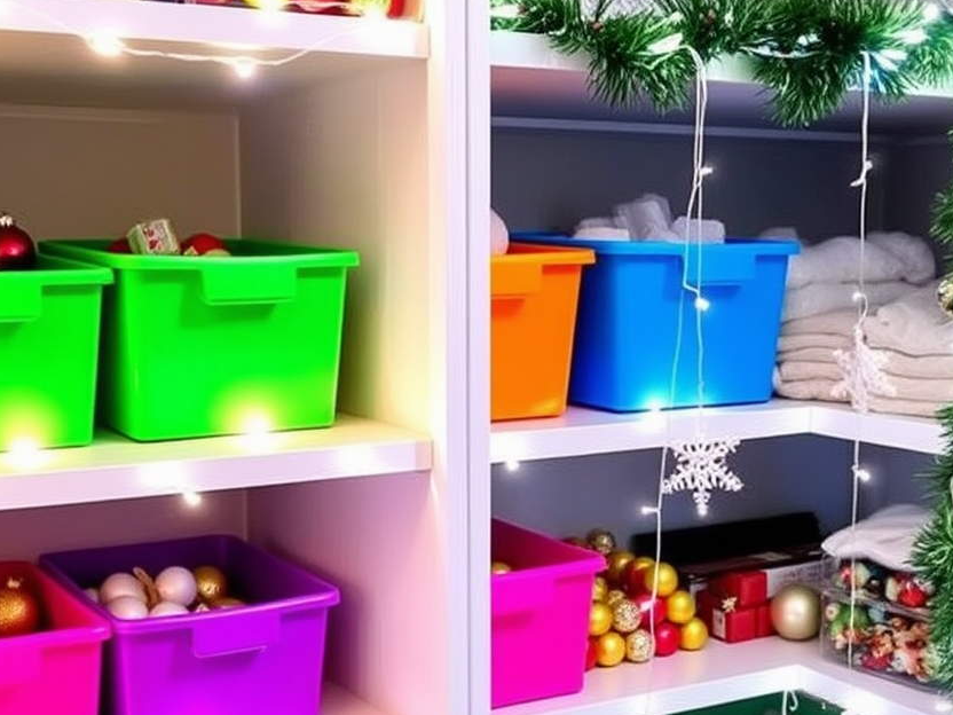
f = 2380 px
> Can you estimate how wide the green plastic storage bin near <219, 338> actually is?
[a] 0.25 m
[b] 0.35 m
a
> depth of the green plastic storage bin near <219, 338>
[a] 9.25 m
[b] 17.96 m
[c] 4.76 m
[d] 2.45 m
d
